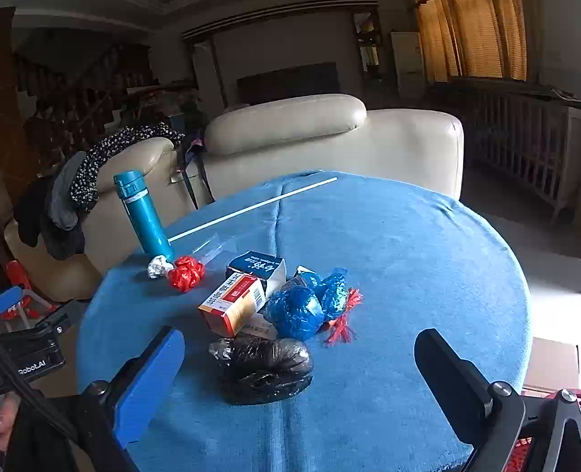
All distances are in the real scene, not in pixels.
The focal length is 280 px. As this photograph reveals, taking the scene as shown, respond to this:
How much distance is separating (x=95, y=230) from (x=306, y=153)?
3.124 feet

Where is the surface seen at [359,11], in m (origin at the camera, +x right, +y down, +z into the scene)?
(1.113, -3.728, 3.390)

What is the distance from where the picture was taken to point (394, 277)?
16.31 inches

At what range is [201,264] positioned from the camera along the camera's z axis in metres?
0.507

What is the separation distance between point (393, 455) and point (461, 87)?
9.300ft

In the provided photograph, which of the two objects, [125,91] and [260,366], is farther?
[125,91]

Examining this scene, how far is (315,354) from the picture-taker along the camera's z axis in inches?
12.65

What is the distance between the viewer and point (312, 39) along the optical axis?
3.731 metres

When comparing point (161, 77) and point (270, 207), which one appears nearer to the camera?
point (270, 207)

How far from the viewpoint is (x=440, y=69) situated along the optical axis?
120.24 inches

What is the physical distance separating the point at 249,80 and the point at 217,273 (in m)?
4.436

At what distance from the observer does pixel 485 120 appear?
178.7cm

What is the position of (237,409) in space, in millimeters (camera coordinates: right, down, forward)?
(-62, 197, 268)

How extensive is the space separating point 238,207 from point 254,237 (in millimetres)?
197

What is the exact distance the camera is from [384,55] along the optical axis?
368.3 centimetres

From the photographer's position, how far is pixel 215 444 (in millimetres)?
231

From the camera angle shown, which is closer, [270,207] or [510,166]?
[270,207]

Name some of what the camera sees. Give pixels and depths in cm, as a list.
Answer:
- black bag (263,369): 27.6 cm
